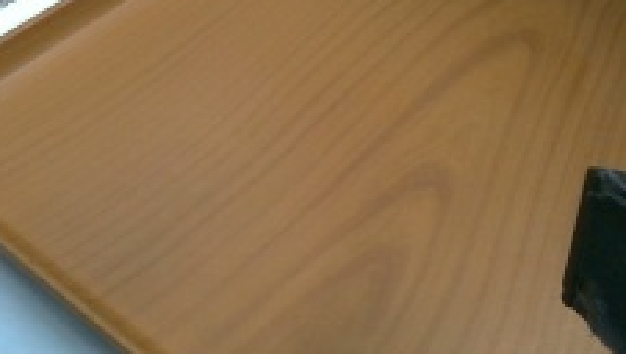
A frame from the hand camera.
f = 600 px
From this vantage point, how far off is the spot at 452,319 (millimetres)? Roughly 176 millimetres.
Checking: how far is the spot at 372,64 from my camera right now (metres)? I'd say 0.237 metres.
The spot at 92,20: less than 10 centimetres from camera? No.
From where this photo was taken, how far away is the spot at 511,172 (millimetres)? I'd say 216 millimetres.
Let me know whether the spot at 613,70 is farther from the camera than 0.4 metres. No.
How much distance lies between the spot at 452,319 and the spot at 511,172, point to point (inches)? 2.5 inches or so.
